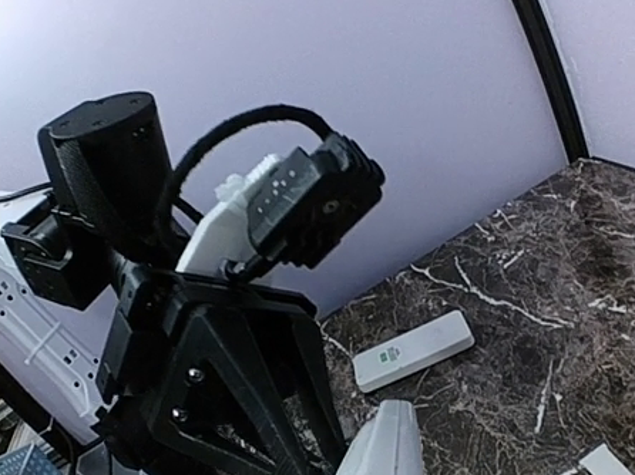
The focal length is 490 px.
length of the white remote seen at <443, 337> (centimetres): 13.4
measured depth of the white remote seen at <443, 337> (centimetres): 52.6
